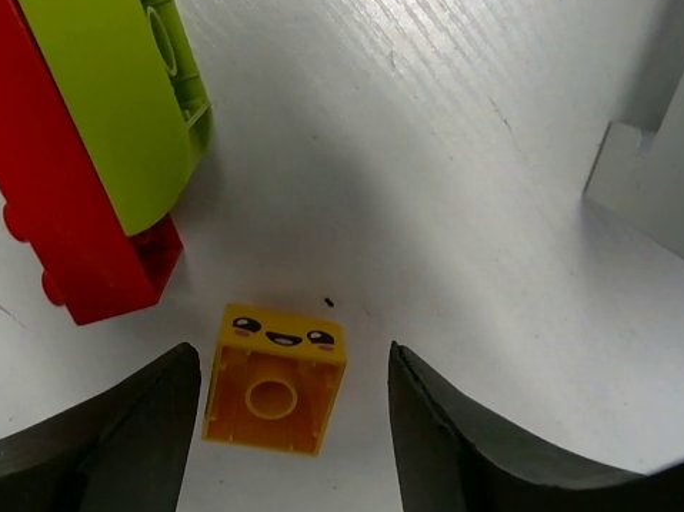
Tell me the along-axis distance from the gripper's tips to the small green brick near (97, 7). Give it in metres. 0.013
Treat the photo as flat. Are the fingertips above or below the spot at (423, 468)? above
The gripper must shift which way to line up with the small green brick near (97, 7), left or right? left
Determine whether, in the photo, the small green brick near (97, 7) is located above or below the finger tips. above
